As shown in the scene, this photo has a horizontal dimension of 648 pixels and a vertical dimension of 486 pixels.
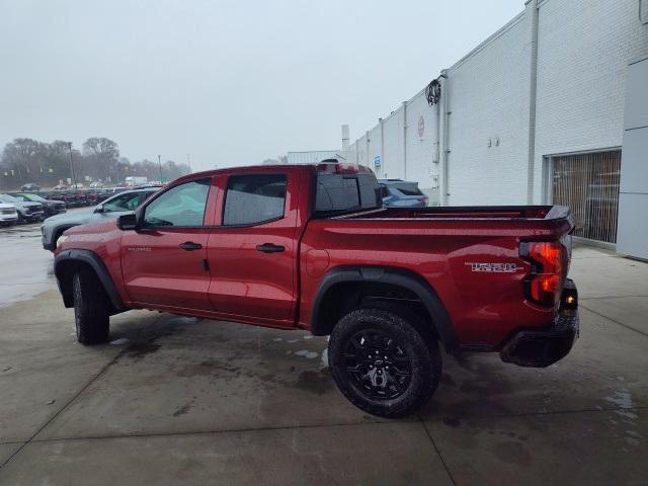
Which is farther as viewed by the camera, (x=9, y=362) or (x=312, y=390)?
(x=9, y=362)

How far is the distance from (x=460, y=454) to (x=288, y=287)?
1.66 m

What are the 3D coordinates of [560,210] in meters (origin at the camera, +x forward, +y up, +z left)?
(3.74, 0.26, -1.88)

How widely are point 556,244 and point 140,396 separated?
10.7ft

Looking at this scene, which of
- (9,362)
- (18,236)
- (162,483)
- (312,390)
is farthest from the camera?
(18,236)

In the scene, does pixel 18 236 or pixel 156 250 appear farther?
pixel 18 236

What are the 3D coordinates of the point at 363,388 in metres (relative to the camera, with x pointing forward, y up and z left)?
(3.42, -1.06, -0.29)

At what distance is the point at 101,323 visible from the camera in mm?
5023

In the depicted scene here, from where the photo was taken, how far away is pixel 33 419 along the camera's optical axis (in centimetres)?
346

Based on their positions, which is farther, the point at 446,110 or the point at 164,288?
the point at 446,110

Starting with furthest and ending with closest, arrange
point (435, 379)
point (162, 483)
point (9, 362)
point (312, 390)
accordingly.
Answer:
point (9, 362) > point (312, 390) > point (435, 379) > point (162, 483)

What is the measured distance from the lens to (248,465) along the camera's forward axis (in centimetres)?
285

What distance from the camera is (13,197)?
25.9 metres

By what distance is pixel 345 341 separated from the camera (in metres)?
3.41

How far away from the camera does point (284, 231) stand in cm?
364

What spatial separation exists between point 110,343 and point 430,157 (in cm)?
1814

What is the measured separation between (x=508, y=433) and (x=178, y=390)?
8.38 ft

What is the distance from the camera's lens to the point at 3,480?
275cm

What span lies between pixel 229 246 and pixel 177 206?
0.85 metres

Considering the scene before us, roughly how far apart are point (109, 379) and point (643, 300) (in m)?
6.29

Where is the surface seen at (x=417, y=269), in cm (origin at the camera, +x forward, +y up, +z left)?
(308, -18, -61)

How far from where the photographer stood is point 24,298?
7273 mm

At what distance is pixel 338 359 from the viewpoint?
3441 mm
